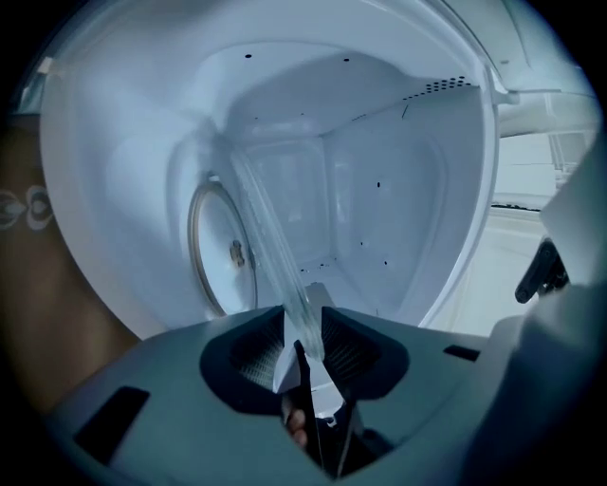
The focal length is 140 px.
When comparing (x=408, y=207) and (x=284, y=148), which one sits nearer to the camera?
(x=408, y=207)

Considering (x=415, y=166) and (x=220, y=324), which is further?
(x=415, y=166)

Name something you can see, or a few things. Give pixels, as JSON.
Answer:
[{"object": "clear glass turntable plate", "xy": [262, 228]}, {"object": "roller ring", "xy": [213, 252]}]

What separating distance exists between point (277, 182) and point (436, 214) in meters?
0.259

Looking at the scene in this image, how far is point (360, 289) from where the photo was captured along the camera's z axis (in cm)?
24.7

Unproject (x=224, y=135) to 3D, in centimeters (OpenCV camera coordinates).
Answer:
(-9.8, -12.7, 13.5)

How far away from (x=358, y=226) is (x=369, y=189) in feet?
0.248

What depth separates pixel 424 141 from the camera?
3.09 inches

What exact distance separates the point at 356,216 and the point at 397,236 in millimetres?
104

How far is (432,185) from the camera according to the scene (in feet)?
0.286

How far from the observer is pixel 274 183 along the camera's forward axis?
269 millimetres

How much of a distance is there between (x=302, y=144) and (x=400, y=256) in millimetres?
251

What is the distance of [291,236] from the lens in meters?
0.322

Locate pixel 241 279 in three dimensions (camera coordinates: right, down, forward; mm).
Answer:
(-81, 50, 169)

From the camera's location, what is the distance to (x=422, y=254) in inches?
4.38

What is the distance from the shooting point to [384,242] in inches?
7.41

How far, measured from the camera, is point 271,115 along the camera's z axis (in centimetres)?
15.0

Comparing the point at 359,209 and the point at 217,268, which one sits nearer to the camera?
the point at 217,268
